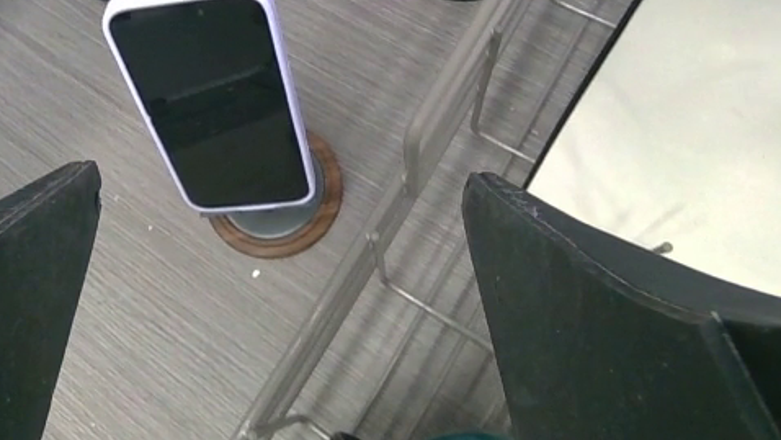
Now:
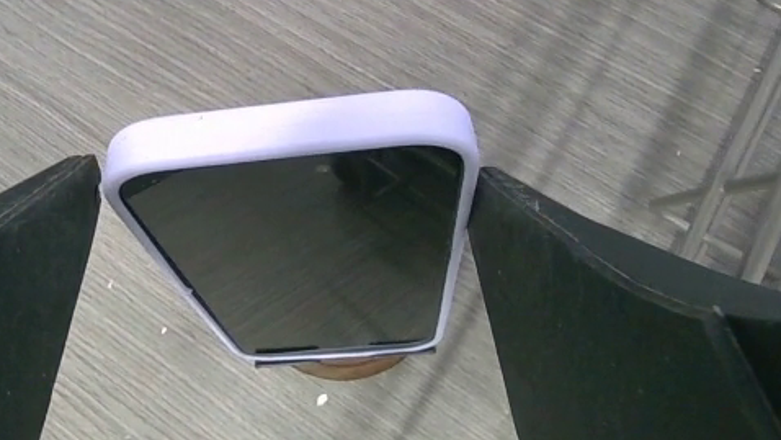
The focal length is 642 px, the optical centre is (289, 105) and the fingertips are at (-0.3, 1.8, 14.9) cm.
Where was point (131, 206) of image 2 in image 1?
[115, 41]
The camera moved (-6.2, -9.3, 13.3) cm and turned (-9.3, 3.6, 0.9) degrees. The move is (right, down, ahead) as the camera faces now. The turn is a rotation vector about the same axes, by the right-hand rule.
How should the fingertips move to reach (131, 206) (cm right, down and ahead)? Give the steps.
Same point in image 1: (115, 41)
Lens distortion: small
Without the rotation = (115, 41) rotated by (9.3, -3.6, -0.9) degrees = (63, -66)
Parallax in y = -66 - 206 = -272 px
Pixels from centre = -66 - 105 = -171 px
Depth = (focal length × move down - pixels from centre × move ahead) / parallax = (642 × (-9.3) - (-171) × 13.3) / (-272) = (-5970.6 - (-2274.3)) / (-272) = -3696.3 / (-272) = 13.6 cm
Right of the camera = (x - centre x) × depth / focal length = (131 - 289) × 13.6 / 642 = -3.3 cm
Down from the camera = (y - centre y) × depth / focal length = (206 - 105) × 13.6 / 642 = 2.1 cm
Offset = (right, down, depth) - fingertips = (-3.3, 2.1, 13.6) - (-0.3, 1.8, 14.9) = (-3.0, 0.3, -1.3) cm
Between the fingers? maybe
